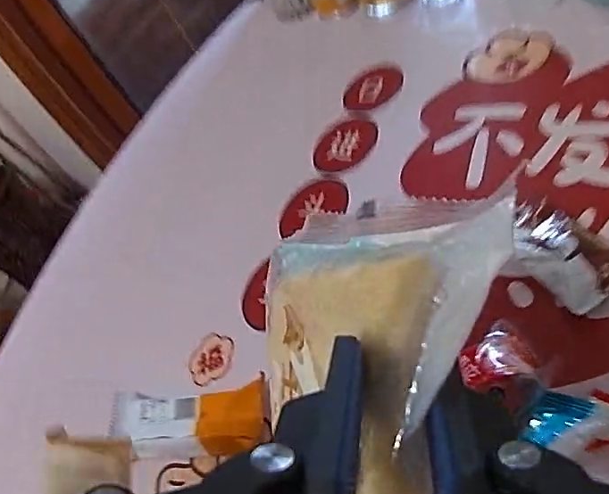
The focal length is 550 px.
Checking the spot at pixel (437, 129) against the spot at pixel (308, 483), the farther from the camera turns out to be the spot at pixel (437, 129).
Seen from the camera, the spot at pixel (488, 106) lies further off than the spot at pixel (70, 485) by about 17.4 cm.
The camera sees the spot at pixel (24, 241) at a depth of 131.2 cm.
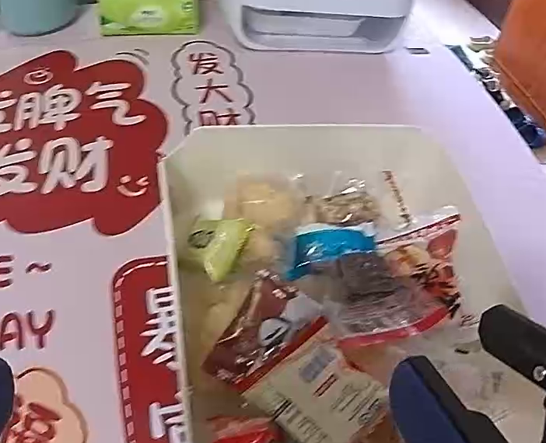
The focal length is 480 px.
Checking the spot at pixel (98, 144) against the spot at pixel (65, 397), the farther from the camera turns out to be the spot at pixel (98, 144).
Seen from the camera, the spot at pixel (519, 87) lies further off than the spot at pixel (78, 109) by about 147.7 cm.
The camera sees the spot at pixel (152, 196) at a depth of 42.2 cm.
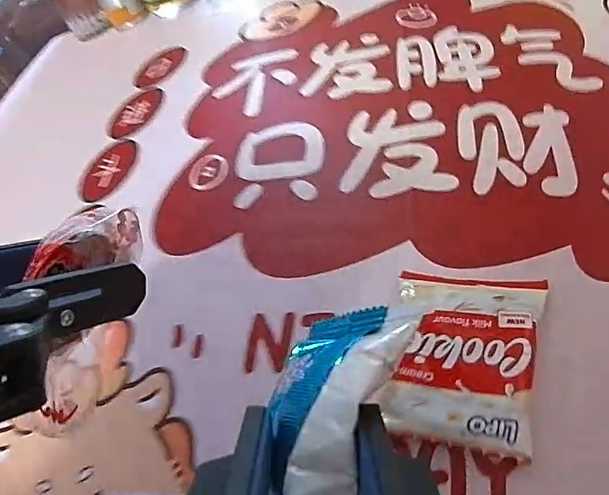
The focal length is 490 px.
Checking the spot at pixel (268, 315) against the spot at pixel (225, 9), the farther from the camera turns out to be the spot at pixel (225, 9).
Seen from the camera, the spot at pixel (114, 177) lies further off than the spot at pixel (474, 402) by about 17.4 cm.
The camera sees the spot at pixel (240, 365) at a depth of 22.7 cm.
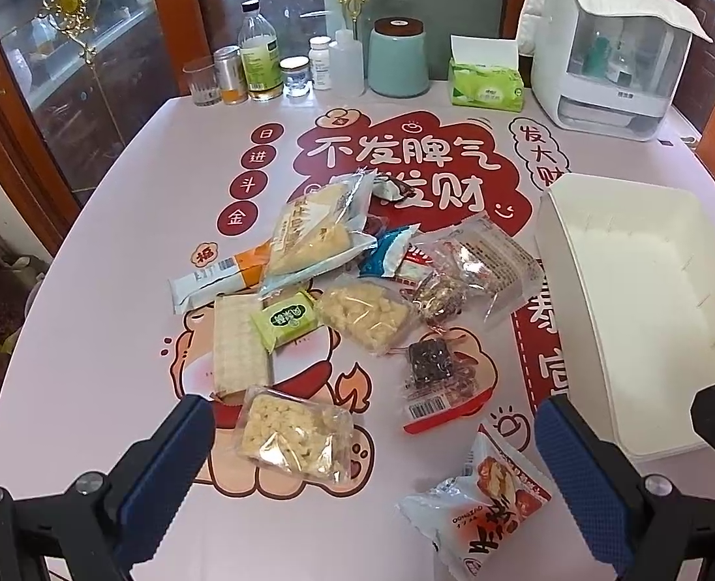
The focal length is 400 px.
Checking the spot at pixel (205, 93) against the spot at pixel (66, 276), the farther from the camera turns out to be the spot at pixel (205, 93).
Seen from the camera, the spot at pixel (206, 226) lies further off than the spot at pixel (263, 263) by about 7.0 cm.
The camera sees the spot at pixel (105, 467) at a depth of 31.6 cm.
